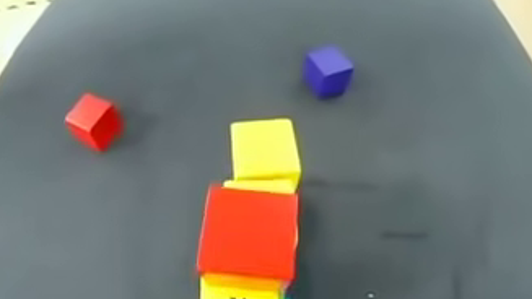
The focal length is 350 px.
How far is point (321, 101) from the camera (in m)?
0.287
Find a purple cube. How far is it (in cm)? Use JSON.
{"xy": [329, 69], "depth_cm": 26.6}
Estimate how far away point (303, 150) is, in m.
0.263
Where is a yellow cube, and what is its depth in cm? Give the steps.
Position in the image: (264, 150)
Endpoints: (231, 153), (298, 153)
Span in pixels = 298 - 231 = 67 px
Physical span ~ 3.0 cm
Distance = focal length * physical span / span in pixels = 350 * 3.0 / 67 = 15.7 cm
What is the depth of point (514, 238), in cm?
22.6
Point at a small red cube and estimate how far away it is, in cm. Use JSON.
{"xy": [95, 121], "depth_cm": 24.0}
